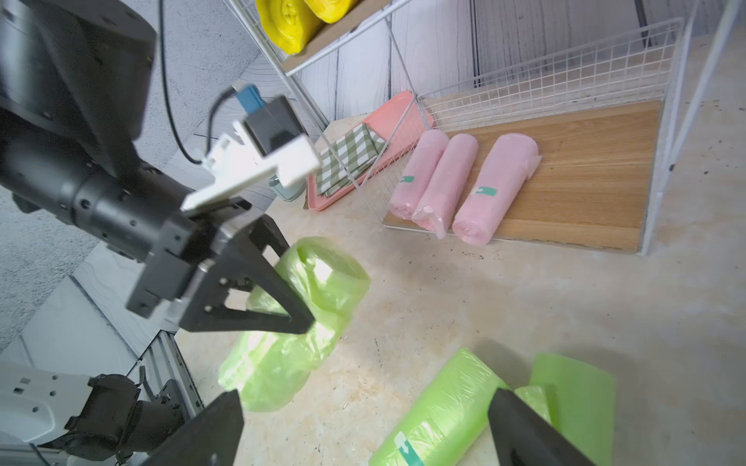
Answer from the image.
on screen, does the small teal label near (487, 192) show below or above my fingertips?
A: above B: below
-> A
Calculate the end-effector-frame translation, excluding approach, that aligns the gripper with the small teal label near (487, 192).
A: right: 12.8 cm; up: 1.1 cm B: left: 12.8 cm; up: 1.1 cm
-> A
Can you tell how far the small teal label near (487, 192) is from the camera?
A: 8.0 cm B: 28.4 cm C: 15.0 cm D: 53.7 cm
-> B
